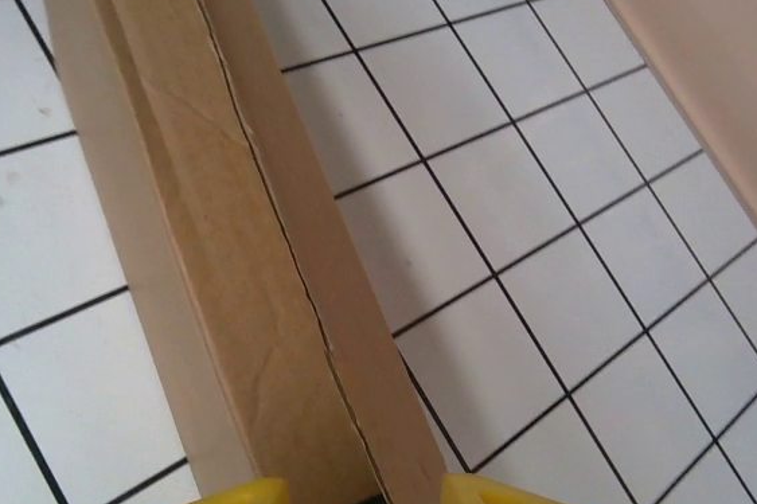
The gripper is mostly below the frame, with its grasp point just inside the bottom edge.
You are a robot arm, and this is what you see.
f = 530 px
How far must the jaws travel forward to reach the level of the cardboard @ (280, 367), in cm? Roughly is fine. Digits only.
6
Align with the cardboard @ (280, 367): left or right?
left
